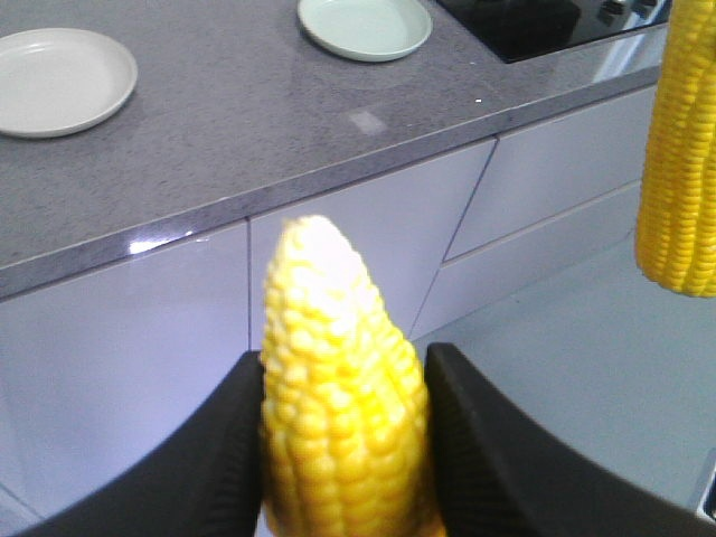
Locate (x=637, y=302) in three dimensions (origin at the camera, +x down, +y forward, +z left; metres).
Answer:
(0.188, 1.816, -0.950)

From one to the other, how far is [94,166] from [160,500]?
62.4 centimetres

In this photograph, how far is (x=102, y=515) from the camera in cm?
6.4

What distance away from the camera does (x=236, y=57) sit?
787 millimetres

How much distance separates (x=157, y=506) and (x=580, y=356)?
1754mm

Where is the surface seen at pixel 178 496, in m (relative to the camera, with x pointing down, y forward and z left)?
(0.030, 0.067, 0.020)

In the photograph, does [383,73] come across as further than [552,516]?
Yes

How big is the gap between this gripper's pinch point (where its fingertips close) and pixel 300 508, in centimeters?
2.9

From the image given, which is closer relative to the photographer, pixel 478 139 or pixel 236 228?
pixel 236 228

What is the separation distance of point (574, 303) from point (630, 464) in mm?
508

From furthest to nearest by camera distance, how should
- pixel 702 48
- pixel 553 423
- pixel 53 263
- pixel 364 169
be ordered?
pixel 553 423, pixel 364 169, pixel 53 263, pixel 702 48

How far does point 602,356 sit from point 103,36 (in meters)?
1.539

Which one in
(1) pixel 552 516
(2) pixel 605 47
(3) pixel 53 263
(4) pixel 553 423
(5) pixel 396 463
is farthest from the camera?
(4) pixel 553 423

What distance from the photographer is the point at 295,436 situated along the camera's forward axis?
0.372 feet

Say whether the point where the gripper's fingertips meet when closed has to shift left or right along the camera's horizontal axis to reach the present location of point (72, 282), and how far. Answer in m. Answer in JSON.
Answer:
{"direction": "left", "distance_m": 0.298}

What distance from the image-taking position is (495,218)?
45.35 inches

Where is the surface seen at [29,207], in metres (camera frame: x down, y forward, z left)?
(-0.039, 0.579, 0.327)

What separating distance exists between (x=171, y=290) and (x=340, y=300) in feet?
2.107

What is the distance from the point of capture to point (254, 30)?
837mm

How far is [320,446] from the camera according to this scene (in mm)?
114

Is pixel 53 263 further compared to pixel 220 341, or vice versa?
pixel 220 341

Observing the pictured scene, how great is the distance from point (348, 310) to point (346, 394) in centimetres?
1.7

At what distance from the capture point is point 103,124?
0.658 meters

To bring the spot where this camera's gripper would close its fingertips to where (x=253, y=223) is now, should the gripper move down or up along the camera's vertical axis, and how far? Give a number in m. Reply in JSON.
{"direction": "up", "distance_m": 0.057}

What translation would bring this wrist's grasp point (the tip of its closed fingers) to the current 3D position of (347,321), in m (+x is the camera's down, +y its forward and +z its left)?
(-0.015, -0.009, 0.000)

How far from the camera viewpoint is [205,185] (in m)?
0.641

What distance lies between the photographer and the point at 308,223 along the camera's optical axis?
0.375 feet
